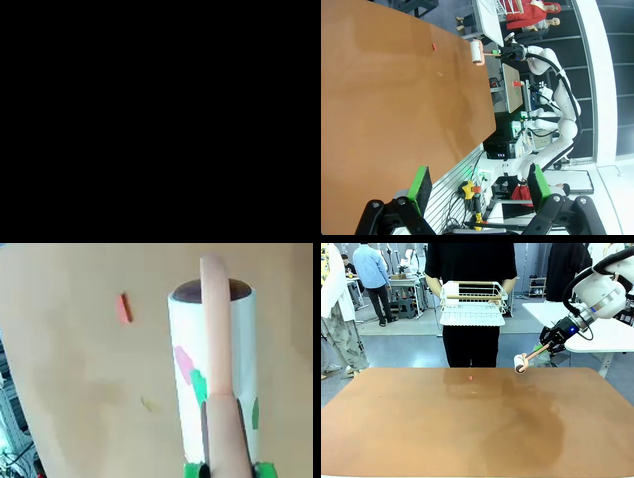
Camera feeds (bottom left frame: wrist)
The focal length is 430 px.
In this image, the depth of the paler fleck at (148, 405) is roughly 492 mm.
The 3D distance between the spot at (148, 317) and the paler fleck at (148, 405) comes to 112 mm.
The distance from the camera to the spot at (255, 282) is 304 mm.
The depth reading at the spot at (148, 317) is 432 mm.
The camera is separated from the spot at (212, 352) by 178 mm.
